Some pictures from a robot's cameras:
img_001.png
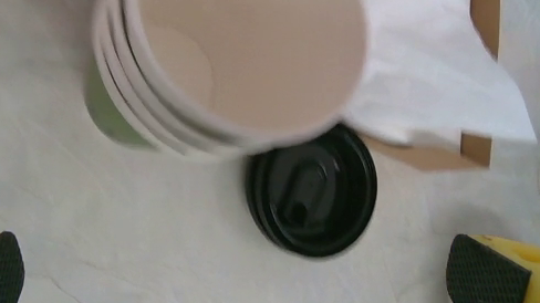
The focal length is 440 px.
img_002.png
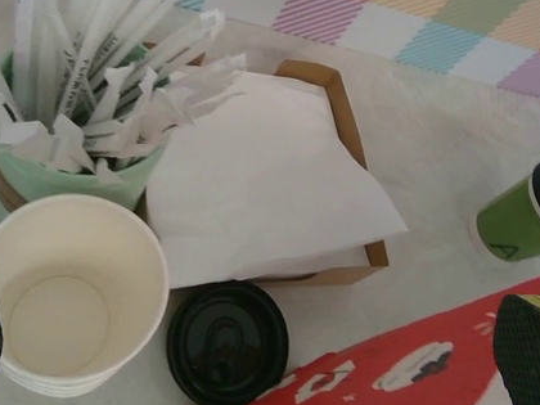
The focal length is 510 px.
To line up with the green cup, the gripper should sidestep left.
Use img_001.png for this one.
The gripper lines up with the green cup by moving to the left.
